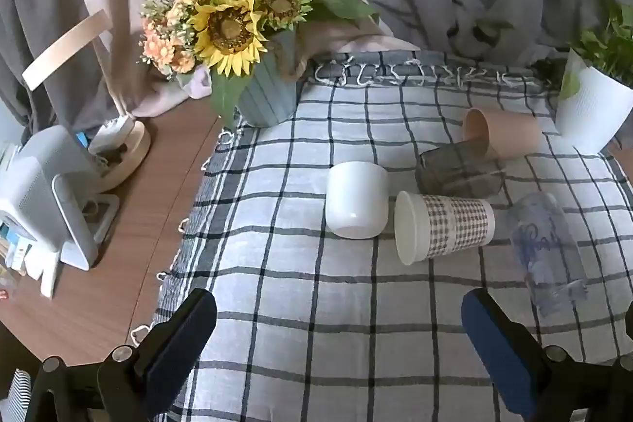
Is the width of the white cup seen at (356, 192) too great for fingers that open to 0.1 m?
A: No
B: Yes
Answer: A
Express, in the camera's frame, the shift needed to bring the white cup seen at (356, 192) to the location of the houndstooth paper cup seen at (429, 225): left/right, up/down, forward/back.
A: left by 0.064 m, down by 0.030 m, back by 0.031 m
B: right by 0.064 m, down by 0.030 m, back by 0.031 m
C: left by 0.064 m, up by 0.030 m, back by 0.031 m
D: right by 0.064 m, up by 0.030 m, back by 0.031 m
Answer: B
